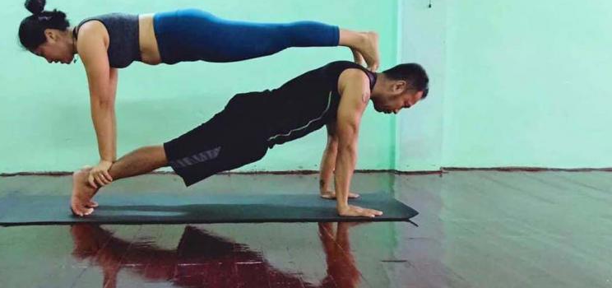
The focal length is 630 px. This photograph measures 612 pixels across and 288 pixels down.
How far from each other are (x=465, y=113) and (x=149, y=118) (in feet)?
7.33

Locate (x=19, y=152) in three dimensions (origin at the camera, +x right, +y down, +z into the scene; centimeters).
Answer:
(-194, 6, 410)

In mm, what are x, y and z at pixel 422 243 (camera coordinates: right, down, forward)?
(428, 369, 2361)

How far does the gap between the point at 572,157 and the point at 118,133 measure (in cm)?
326

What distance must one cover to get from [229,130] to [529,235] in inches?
50.9

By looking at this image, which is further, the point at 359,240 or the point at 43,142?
the point at 43,142

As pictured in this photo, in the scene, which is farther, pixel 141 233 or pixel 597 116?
pixel 597 116

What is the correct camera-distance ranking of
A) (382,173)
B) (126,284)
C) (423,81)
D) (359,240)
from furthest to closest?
(382,173) > (423,81) > (359,240) > (126,284)

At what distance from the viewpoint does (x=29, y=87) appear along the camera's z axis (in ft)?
13.3

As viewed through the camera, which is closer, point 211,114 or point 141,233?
point 141,233

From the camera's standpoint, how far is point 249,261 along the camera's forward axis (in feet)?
6.81

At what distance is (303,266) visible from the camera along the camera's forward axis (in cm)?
202

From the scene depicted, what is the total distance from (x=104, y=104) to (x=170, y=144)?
0.35m

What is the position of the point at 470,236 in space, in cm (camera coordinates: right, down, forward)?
(64, 36, 251)

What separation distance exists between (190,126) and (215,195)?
1.07 metres

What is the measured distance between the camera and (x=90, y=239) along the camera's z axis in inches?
92.5

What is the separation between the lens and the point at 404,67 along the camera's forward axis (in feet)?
9.36

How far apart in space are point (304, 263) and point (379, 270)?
242 mm

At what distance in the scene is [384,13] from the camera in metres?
4.40

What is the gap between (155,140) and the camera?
423 centimetres

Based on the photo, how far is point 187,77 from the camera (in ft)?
13.9

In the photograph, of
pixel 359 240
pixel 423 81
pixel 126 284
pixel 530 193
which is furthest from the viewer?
pixel 530 193

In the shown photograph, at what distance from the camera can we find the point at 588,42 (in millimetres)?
4672
